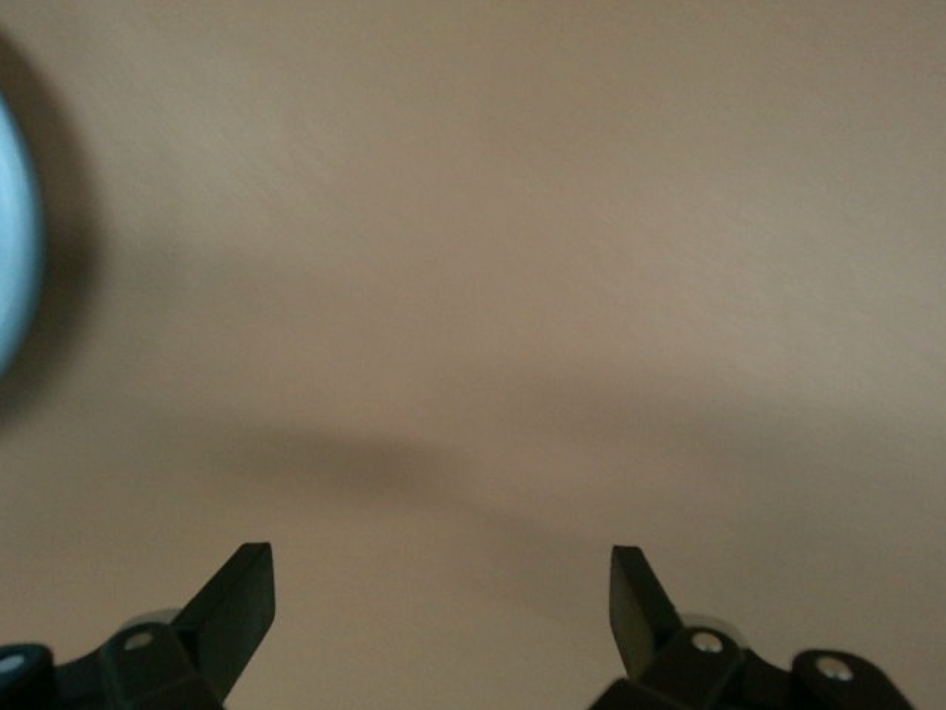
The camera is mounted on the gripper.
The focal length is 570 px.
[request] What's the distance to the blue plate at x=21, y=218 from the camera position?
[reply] Around 213 millimetres
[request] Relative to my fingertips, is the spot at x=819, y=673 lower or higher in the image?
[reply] Lower
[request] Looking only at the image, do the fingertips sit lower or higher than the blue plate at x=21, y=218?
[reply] Lower
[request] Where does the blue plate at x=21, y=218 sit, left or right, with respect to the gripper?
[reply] Left
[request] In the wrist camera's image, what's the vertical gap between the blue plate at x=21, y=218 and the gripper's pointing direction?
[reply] 111 millimetres up
